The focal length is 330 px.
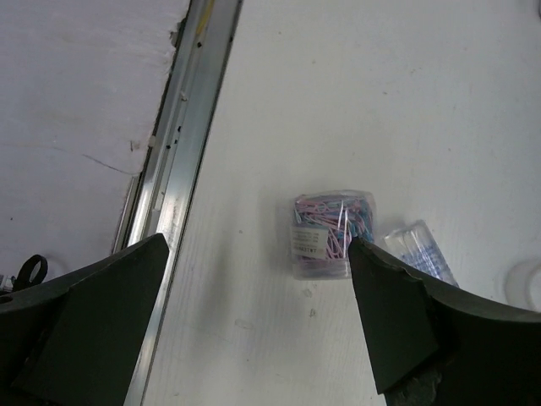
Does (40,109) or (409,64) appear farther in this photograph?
(409,64)

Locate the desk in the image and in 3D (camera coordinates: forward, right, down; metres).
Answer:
[258,321], at (0.243, -0.009, 0.084)

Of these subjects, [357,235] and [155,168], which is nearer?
[357,235]

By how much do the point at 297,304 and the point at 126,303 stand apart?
159 millimetres

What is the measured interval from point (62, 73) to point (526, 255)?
39.9 centimetres

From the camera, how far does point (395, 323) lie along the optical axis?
99mm

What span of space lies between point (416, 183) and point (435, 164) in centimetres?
2.4

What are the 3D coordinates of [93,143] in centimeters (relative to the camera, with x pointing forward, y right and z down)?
(24.9, -13.5, -4.9)

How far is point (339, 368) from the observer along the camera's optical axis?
0.243m

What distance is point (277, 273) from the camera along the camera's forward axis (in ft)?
0.820

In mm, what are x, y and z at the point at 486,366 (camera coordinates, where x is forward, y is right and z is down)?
(59, 39, 28)

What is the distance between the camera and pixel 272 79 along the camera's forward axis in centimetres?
27.3

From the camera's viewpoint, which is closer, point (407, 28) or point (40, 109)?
point (40, 109)

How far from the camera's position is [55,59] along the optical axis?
257 mm

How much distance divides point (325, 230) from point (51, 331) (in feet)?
0.514

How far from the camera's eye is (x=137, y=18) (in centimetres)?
26.7

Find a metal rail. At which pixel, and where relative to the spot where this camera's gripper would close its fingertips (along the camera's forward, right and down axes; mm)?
[177,152], offset (112, -67, -60)

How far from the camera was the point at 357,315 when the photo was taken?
25.0cm

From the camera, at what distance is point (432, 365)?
0.076m
